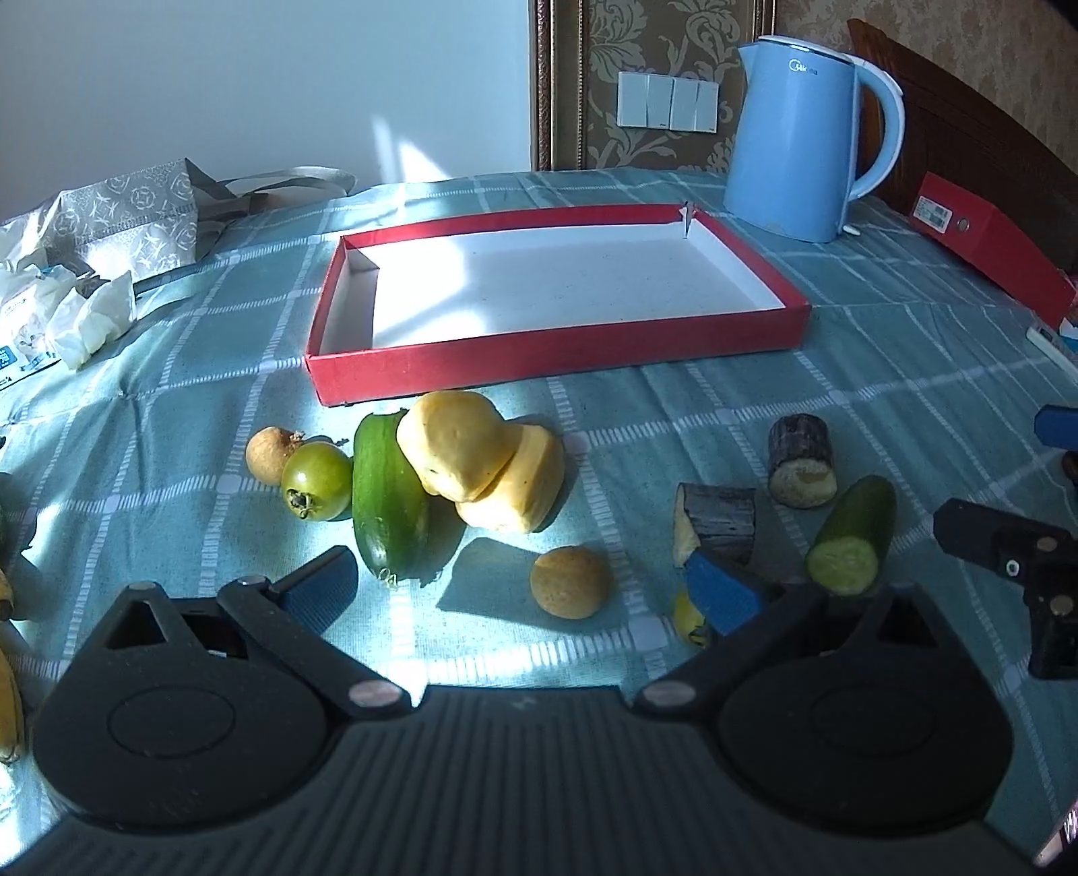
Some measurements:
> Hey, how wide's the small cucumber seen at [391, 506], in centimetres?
It measures about 3.0 cm.
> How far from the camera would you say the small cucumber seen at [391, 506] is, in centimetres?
Estimated at 18.7 cm.
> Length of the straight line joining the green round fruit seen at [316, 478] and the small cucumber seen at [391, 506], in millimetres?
Straight line: 37 mm.
